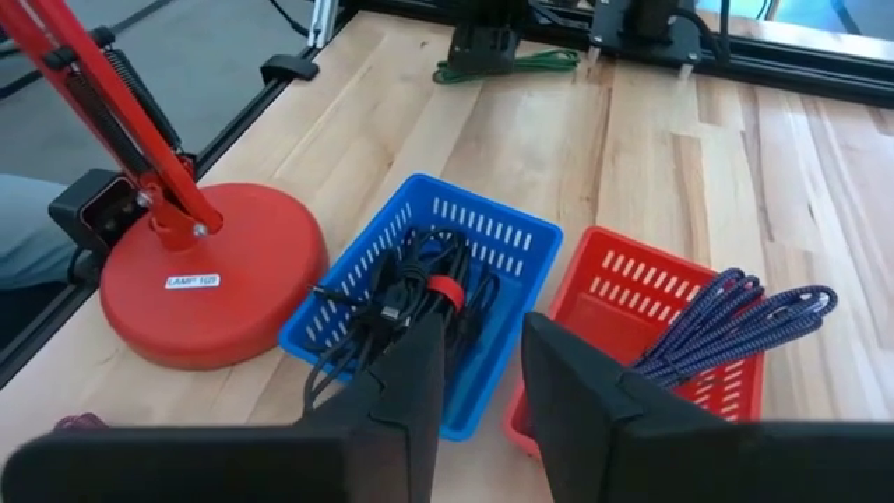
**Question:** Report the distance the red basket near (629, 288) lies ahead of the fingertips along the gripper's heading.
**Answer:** ~0.185 m.

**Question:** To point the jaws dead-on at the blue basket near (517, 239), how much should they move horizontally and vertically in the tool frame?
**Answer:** 0.040 m to the right, then 0.044 m down.

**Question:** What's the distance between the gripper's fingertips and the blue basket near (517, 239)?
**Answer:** ~0.207 m.

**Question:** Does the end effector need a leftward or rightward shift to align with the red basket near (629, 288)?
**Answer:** Right.

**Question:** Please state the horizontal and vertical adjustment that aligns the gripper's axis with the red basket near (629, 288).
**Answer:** 0.116 m to the right, then 0.074 m down.

